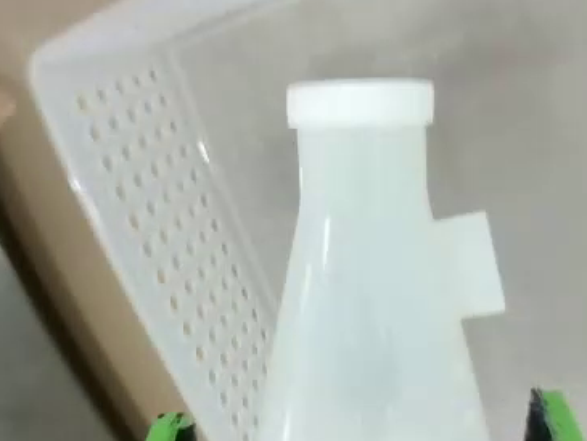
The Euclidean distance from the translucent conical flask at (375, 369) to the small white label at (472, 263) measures 8cm.
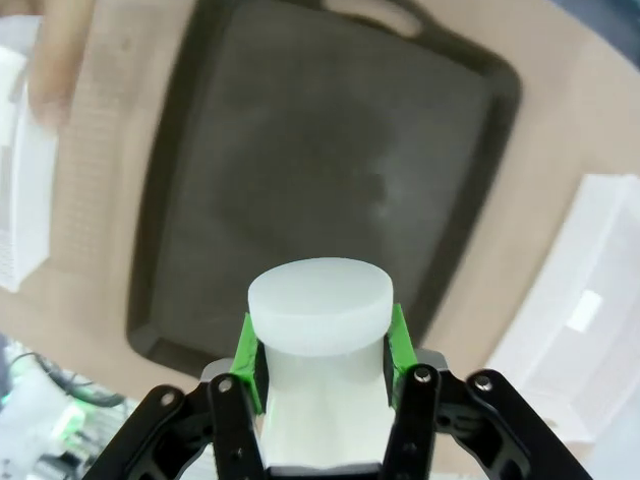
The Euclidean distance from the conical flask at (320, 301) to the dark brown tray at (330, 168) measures 21cm.
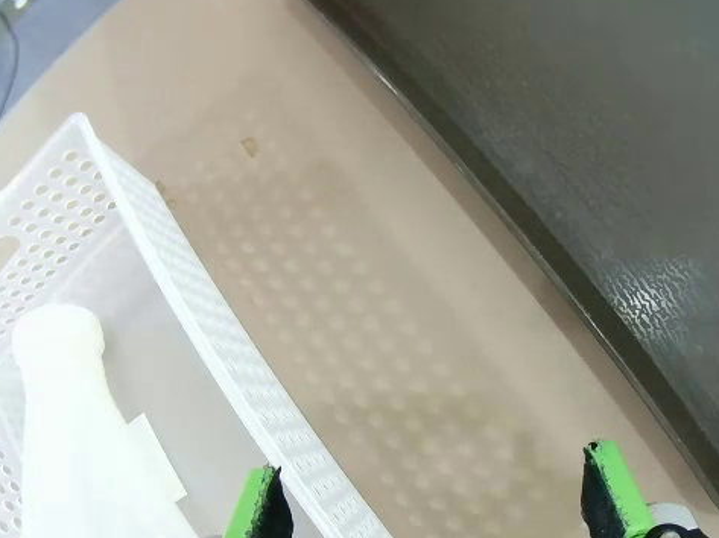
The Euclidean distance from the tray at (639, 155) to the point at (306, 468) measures 21cm.
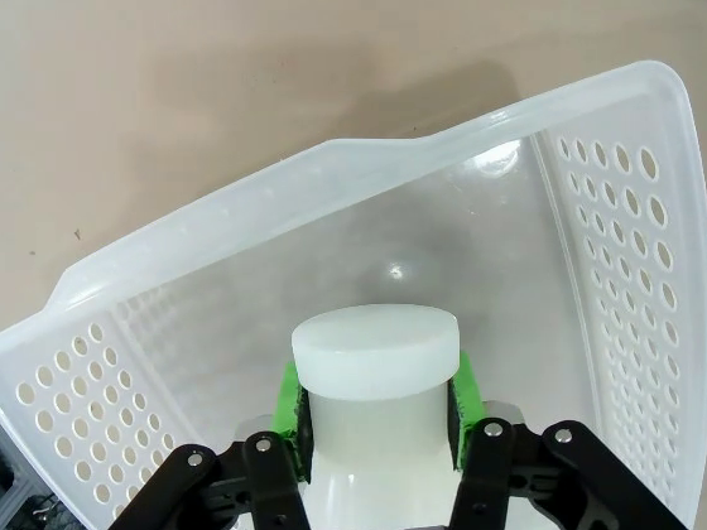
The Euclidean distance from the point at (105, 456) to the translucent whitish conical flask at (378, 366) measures 12cm.
